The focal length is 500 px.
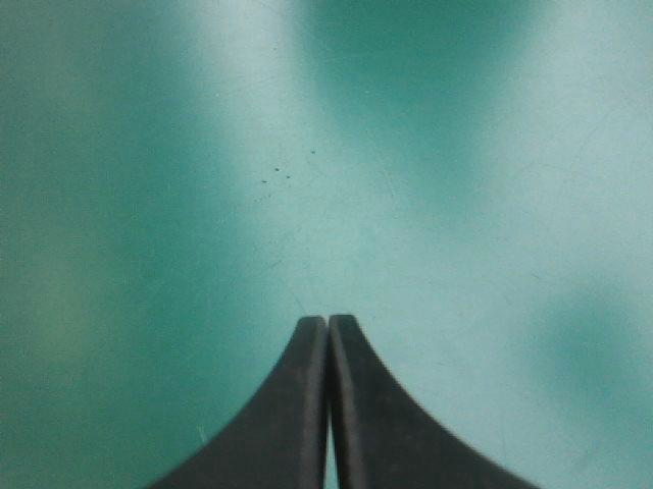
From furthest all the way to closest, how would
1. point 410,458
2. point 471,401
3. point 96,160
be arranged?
point 96,160 → point 471,401 → point 410,458

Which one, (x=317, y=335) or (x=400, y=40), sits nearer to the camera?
(x=317, y=335)

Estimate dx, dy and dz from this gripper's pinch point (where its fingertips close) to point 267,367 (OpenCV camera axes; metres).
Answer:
(-0.031, 0.048, 0.150)

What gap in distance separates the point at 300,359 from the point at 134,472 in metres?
0.198

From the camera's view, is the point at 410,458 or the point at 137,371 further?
the point at 137,371

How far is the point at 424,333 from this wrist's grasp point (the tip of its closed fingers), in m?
0.169

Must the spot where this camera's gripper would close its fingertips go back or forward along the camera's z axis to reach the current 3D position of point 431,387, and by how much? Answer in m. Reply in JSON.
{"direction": "forward", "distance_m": 0.141}

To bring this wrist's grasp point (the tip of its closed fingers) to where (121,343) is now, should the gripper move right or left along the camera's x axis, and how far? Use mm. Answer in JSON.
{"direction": "left", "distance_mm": 112}

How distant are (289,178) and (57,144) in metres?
0.169

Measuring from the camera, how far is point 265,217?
0.322 metres

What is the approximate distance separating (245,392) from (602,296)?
8.02 inches

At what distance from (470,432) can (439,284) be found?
0.262 ft

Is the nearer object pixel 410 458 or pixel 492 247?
pixel 410 458

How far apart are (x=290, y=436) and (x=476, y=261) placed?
0.820 feet

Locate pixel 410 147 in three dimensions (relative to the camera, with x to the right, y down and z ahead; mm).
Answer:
(61, -50, 351)

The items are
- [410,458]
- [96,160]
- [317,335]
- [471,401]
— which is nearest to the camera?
[410,458]

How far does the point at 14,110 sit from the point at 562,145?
15.62 inches

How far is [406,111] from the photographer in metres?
0.370

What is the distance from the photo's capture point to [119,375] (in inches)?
10.62

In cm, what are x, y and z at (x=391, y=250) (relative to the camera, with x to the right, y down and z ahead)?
(4.2, 1.9, 30.6)

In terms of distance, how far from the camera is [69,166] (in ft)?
1.151

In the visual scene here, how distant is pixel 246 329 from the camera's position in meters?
0.282

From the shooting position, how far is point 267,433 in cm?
7.1

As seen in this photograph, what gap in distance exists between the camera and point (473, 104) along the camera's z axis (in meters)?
0.372

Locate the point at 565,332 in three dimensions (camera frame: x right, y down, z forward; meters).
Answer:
(0.132, 0.061, 0.275)

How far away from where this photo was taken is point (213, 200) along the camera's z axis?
33.1 cm

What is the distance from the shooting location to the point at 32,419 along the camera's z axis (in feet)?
0.850
